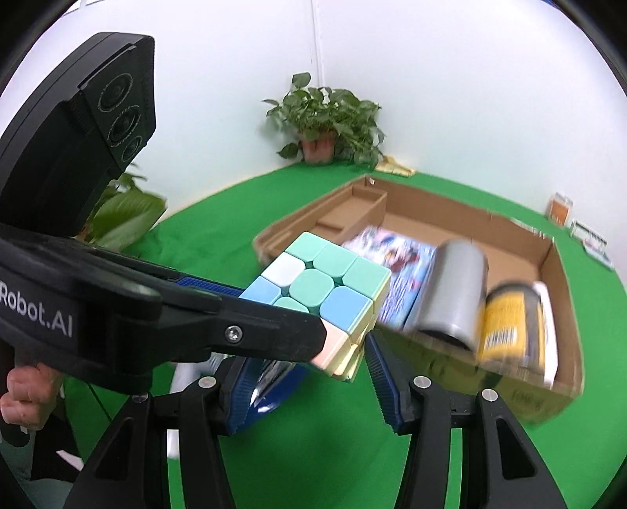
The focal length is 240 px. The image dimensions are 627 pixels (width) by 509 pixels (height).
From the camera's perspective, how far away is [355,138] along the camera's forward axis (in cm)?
79.8

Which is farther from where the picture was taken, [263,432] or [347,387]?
[347,387]

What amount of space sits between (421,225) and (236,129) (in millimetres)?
690

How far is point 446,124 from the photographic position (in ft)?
2.161

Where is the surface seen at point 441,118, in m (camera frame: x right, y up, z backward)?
(0.460, 0.557, -0.656)

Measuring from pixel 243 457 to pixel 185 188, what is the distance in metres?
0.761

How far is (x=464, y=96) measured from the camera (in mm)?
545

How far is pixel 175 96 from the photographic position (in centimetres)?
49.3

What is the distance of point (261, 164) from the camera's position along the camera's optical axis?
87.1 centimetres

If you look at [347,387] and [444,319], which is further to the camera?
[347,387]

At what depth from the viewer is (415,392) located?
68 millimetres

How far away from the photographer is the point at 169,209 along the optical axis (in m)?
0.661

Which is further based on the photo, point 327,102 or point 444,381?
point 327,102

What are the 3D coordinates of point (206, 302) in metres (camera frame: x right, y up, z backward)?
(-0.029, -0.008, -0.059)

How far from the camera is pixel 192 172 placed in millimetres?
669

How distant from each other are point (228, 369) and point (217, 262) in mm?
375

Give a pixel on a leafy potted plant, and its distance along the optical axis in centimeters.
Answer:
(325, 121), 70.9 centimeters

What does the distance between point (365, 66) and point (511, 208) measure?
2.511 feet
